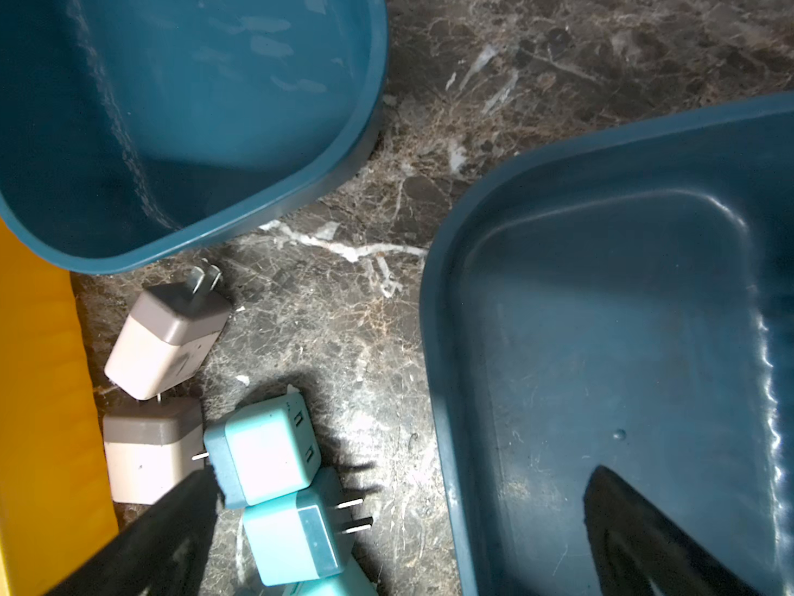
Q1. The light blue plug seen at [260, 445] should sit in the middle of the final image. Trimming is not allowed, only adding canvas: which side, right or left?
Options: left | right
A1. left

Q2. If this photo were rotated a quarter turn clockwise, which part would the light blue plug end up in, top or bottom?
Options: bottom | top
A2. top

